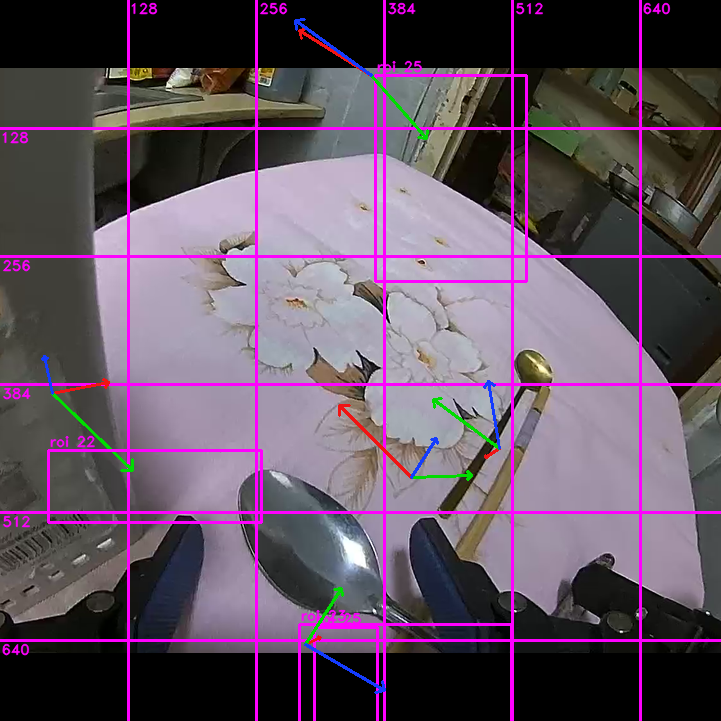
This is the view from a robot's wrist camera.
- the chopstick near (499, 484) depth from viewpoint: 16.7 cm
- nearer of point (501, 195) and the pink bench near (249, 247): the pink bench near (249, 247)
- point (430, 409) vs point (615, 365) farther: point (615, 365)
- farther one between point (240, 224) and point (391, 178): point (391, 178)
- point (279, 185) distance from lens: 28.9 cm
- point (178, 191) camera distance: 76.7 cm
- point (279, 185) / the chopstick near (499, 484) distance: 26.2 cm
